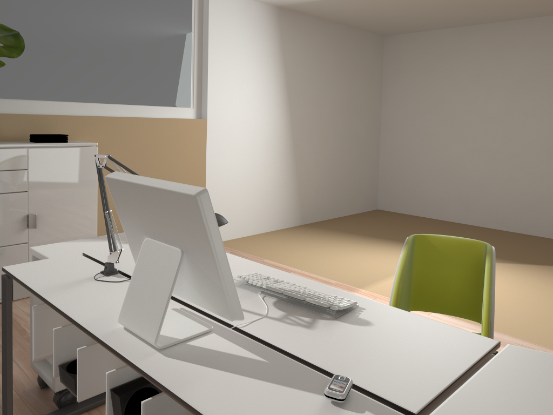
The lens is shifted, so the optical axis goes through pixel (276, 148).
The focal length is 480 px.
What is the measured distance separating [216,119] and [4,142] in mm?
2072

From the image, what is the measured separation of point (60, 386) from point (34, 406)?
19 cm

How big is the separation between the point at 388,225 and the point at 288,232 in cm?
142

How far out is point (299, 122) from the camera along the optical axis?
5906 millimetres

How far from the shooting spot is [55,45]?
153 inches

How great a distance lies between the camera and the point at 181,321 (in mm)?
1383

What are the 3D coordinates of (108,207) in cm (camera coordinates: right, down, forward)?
(-64, 22, 181)

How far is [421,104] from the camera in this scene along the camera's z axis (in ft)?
22.2

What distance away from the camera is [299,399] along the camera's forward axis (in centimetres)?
102

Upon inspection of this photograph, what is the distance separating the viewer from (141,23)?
174 inches

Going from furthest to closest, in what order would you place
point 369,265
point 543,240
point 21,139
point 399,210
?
point 399,210 > point 543,240 > point 369,265 > point 21,139

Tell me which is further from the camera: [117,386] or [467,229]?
[467,229]

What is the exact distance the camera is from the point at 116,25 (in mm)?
4242

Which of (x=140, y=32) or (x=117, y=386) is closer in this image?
(x=117, y=386)

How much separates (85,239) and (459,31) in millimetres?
5610

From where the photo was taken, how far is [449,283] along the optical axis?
6.63ft

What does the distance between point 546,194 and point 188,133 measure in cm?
427

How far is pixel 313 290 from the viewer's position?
5.38 ft

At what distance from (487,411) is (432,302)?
3.51 feet

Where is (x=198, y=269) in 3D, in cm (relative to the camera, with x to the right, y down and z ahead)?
(-20, 32, 124)

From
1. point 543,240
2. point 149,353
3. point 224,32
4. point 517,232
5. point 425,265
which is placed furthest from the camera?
point 517,232

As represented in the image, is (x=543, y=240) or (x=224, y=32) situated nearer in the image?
(x=224, y=32)

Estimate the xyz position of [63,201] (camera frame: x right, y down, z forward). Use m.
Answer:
(-1.57, 0.39, 3.52)
